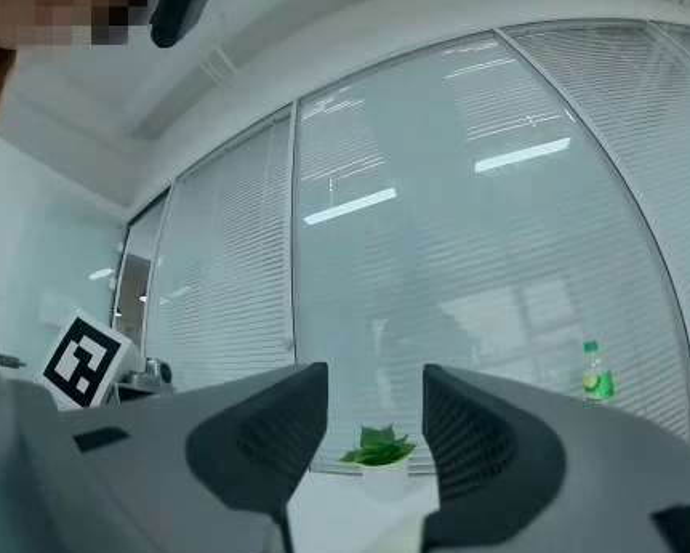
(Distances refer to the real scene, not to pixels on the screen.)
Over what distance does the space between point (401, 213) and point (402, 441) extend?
58.7cm

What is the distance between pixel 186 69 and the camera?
1.461m

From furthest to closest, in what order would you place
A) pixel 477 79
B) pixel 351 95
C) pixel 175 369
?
pixel 175 369, pixel 351 95, pixel 477 79

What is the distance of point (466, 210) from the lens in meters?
0.599

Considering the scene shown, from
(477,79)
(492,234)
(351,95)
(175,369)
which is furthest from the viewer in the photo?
(175,369)

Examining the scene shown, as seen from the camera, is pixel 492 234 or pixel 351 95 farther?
pixel 351 95

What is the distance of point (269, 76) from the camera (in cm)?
131.9

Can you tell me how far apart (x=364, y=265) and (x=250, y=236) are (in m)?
0.534

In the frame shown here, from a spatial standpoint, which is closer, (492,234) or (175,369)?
(492,234)

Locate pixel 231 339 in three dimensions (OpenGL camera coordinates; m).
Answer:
(-0.428, -0.238, -0.880)

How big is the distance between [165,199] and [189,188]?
36.6 cm

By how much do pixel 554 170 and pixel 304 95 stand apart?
3.902 feet

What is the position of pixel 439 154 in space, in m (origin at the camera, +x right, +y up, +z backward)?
(0.297, 0.389, -0.672)

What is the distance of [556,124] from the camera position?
0.499m

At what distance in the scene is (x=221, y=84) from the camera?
1597 mm

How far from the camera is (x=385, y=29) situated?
95.8 cm

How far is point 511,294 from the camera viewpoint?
50.8cm

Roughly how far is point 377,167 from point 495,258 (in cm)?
49.0

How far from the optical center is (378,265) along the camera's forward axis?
2.253ft

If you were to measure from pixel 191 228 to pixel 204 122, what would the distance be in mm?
1018

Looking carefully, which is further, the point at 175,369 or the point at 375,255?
the point at 175,369

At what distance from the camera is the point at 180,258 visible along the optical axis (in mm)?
1200

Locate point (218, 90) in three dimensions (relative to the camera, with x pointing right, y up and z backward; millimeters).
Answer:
(-1192, 1609, -1703)
